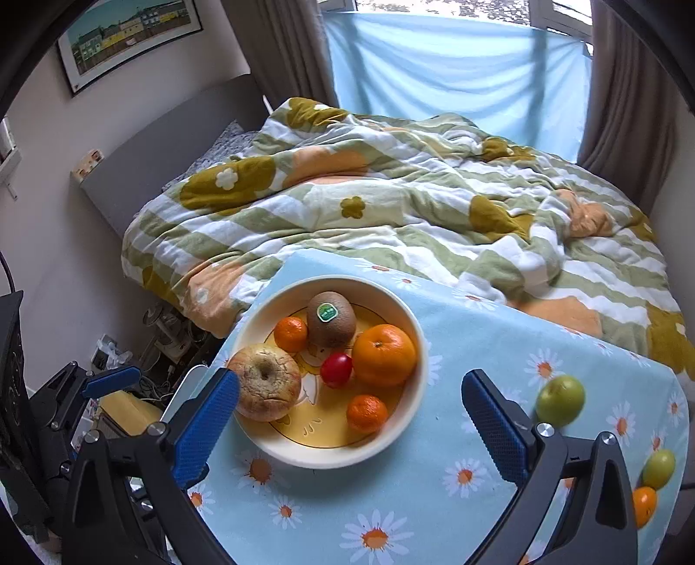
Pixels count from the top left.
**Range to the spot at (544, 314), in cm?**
41.1

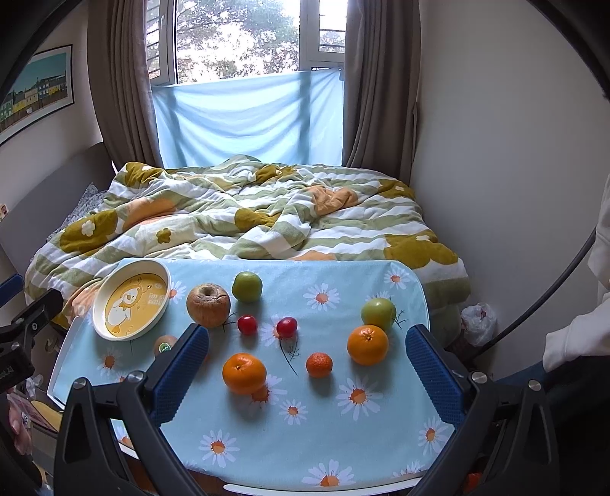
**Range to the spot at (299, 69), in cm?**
110.5

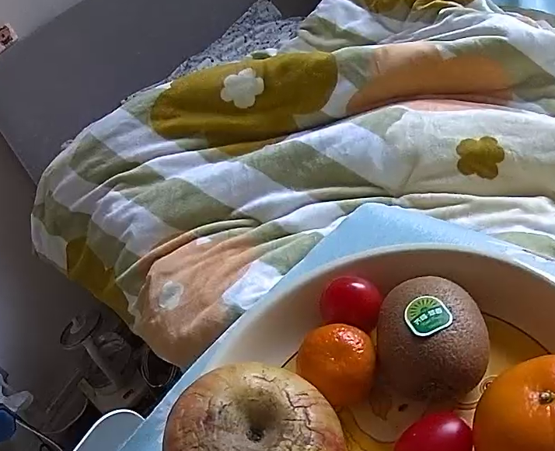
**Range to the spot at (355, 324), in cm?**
21.7

